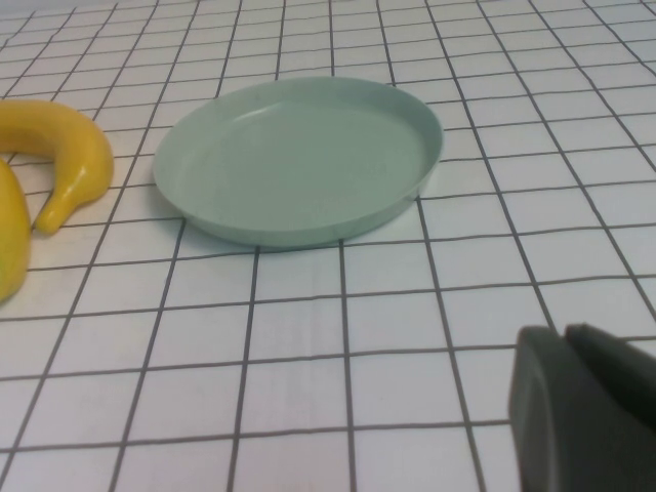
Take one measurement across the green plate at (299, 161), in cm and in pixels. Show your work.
True span ~ 18.4 cm
Opposite edges: (156, 180), (442, 144)
Span in the image = sqrt((442 - 156)**2 + (180 - 144)**2) = 288 px
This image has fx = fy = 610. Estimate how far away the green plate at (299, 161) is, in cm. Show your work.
Distance from the camera = focal length * true span / span in the image = 610 * 18.4 / 288 = 39.0 cm
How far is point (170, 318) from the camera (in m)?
0.313
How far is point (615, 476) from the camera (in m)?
0.068
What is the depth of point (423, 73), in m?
0.531
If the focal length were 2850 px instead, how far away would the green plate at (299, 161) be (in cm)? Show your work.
Distance from the camera = focal length * true span / span in the image = 2850 * 18.4 / 288 = 182.1 cm
